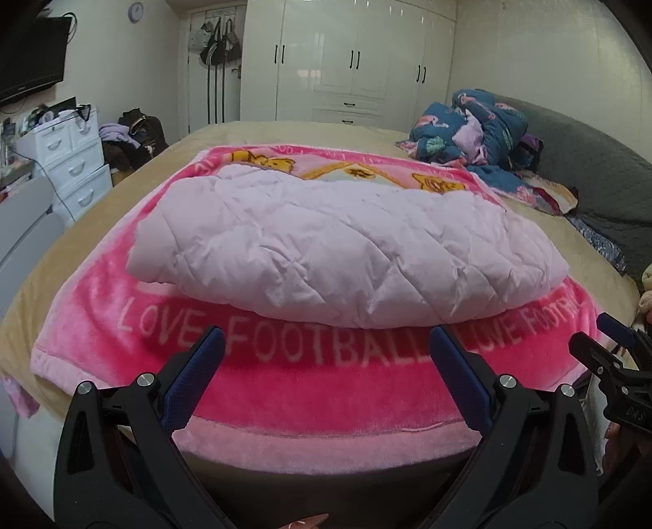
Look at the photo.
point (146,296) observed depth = 26.2 centimetres
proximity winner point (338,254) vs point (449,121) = Point (338,254)
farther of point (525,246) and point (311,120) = Point (311,120)
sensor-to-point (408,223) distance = 27.7 centimetres
